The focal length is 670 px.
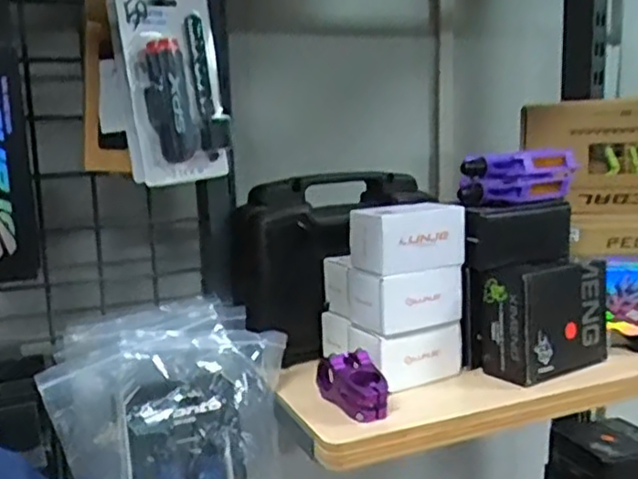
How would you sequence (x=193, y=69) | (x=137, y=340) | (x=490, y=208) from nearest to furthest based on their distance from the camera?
(x=193, y=69), (x=137, y=340), (x=490, y=208)

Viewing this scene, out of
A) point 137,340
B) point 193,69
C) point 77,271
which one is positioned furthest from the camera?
point 77,271

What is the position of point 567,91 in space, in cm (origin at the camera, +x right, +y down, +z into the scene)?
(37.8, -22.5, 102.3)

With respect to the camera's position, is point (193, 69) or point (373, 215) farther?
point (373, 215)

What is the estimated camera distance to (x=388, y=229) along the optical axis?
2.064ft

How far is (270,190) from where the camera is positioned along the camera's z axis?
0.723 metres

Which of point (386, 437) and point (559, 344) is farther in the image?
point (559, 344)

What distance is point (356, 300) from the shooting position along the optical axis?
0.679 m

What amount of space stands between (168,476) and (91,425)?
94 millimetres

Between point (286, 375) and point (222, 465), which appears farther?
point (286, 375)

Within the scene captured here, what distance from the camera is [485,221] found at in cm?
68.3

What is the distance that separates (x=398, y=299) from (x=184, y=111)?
268mm

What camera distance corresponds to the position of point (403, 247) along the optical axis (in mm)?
640

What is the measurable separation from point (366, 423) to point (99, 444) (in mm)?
252

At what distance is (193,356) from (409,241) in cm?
23.1

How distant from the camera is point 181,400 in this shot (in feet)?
1.985

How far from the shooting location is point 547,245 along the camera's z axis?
2.324 ft

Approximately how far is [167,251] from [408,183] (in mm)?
332

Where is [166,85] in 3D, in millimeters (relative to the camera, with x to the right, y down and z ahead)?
(-120, -122, 530)

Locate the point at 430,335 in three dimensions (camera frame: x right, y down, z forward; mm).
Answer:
(112, 95, 668)

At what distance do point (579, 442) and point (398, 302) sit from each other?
43.6 cm

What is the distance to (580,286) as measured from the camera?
0.683 m

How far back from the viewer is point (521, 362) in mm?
656
